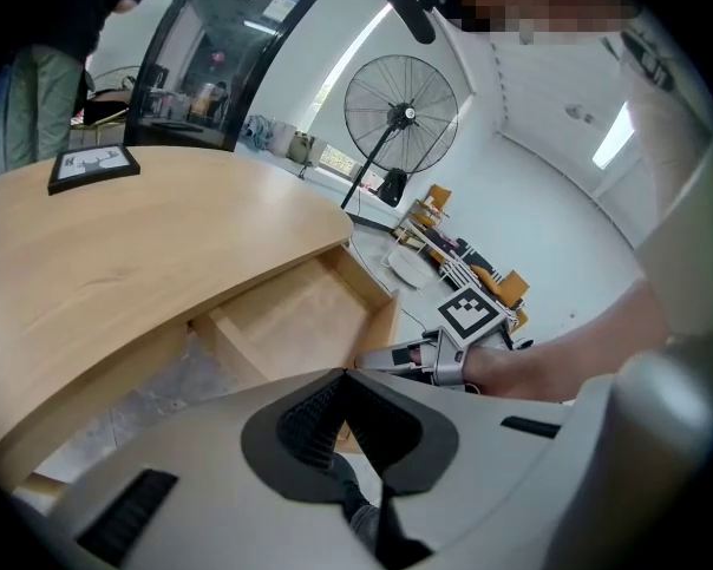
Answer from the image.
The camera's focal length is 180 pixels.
What's the distance from my viewpoint to the spot at (x=313, y=270)?
about 39.6cm
What's the distance from my viewpoint to the spot at (x=387, y=318)?
about 37.9cm
What's the distance from my viewpoint to the spot at (x=252, y=162)?
about 43.3cm
